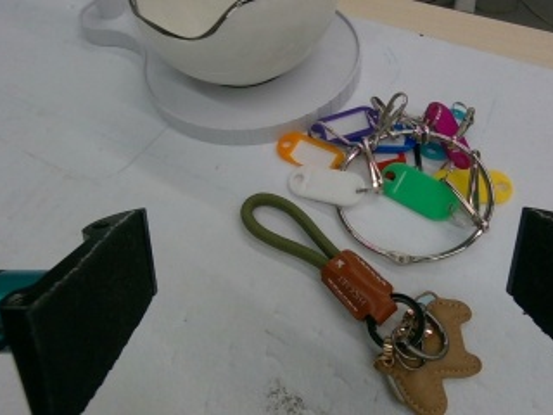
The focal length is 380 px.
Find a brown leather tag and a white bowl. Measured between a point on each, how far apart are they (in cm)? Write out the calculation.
Brown leather tag: at (420, 393), depth ≈ 16.8 cm
White bowl: at (232, 42), depth ≈ 20.5 cm
Offset across the image ≈ 19.6 cm
Depth offset = 20.5 - 16.8 = 3.7 cm
Straight-line distance = √(offset across the image² + depth offset²) = √(19.6² + 3.7²) = 19.9 cm
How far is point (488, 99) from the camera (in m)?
0.266
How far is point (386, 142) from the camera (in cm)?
24.0
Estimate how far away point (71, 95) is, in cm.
29.4
